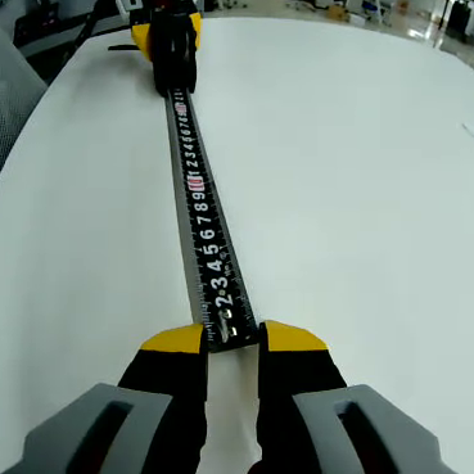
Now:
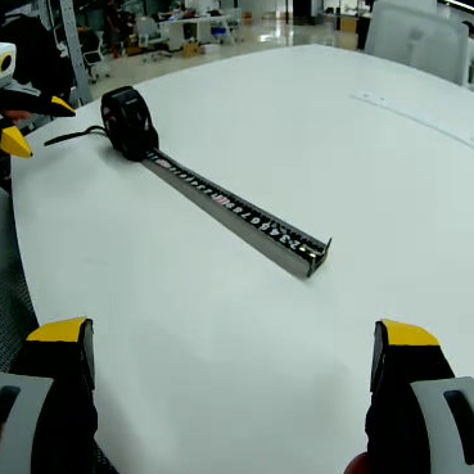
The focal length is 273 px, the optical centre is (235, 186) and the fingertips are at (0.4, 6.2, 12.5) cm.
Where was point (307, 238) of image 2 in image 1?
[243, 303]
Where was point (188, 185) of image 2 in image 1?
[180, 146]
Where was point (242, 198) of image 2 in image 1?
[217, 194]
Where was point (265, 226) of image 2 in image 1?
[211, 250]
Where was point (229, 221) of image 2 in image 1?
[183, 214]
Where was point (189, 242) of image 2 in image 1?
[128, 216]
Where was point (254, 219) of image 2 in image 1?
[209, 231]
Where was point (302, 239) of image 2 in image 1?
[238, 300]
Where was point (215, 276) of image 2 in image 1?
[119, 272]
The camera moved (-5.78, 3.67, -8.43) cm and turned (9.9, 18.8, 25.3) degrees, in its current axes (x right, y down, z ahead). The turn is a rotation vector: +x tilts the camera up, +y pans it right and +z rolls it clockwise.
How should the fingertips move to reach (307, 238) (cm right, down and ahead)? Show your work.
Same point in image 1: (243, 303)
Lens distortion: small
Without the rotation = (243, 303) rotated by (-9.9, -18.8, -25.3) degrees = (218, 369)
Shift in y = 369 - 238 = 131 px
Pixels from centre = 369 - 186 = 183 px
Depth = (focal length * move down - pixels from centre * move ahead) / shift = (273 * 3.67 - 183 * (-8.43)) / 131 = (1001.91 - (-1542.69)) / 131 = 2544.6 / 131 = 19.4 cm
Right of the camera ~ 5.3 cm
Down from the camera ~ 3.9 cm
From the fingertips = (right, down, depth) - fingertips = (5.3, 3.9, 19.4) - (0.4, 6.2, 12.5) = (4.9, -2.3, 6.9) cm
Would the fingertips close on that exact spot? no
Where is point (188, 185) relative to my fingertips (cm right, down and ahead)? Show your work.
Same point in image 1: (180, 146)
Lens distortion: small
Without the rotation = (180, 146) rotated by (-9.9, -18.8, -25.3) degrees = (76, 243)
Shift in x = 76 - 188 = -112 px
Pixels from centre = 76 - 235 = -159 px
Depth = (focal length * move right - pixels from centre * move ahead) / shift = (273 * (-5.78) - (-159) * (-8.43)) / (-112) = (-1577.94 - 1340.37) / (-112) = -2918.31 / (-112) = 26.1 cm
Right of the camera = (x - centre x) * depth / focal length = (188 - 235) * 26.1 / 273 = -4.5 cm
Down from the camera = (y - centre y) * depth / focal length = (185 - 186) * 26.1 / 273 = -0.1 cm
From the fingertips = (right, down, depth) - fingertips = (-4.5, -0.1, 26.1) - (0.4, 6.2, 12.5) = (-4.9, -6.3, 13.6) cm
Would the fingertips close on that exact spot? no
